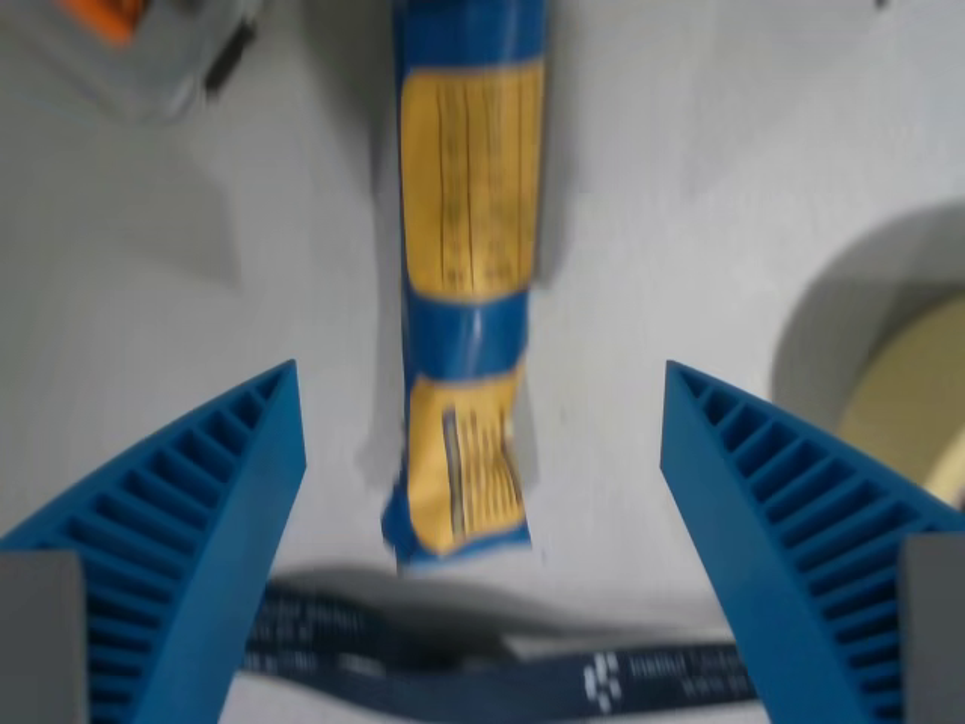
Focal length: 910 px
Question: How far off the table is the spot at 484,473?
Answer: 3.0cm

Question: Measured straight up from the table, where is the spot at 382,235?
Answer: 0.0cm

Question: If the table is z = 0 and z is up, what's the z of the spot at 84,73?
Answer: 2.6cm

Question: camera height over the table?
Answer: 23.6cm

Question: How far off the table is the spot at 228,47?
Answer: 1.6cm

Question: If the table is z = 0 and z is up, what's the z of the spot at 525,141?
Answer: 3.3cm

